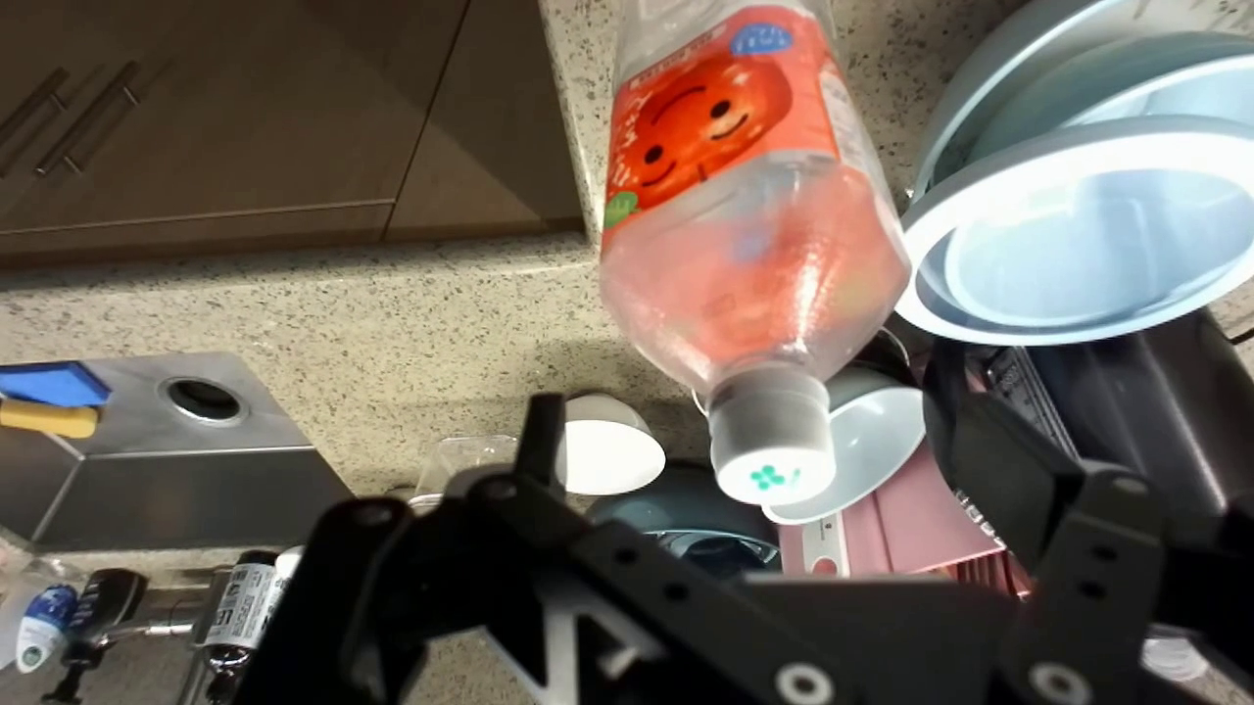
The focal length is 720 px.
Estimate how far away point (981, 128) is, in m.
0.372
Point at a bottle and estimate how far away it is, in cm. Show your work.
Pixel: (755, 265)
Edge pixels: (602, 252), (902, 252)
Size in the image = 902 − 602 = 300 px
True size ≈ 8.7 cm
Distance = focal length × true size ÷ size in the image = 720 × 8.7 ÷ 300 = 20.9 cm
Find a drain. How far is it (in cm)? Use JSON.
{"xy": [198, 398], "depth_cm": 97.6}
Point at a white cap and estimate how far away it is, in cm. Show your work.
Pixel: (772, 456)
Edge pixels: (763, 366), (777, 504)
Size in the image = √((777 − 763)² + (504 − 366)²) = 139 px
True size ≈ 3.6 cm
Distance = focal length × true size ÷ size in the image = 720 × 3.6 ÷ 139 = 18.6 cm
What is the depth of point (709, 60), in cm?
23.8
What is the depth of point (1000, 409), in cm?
14.8
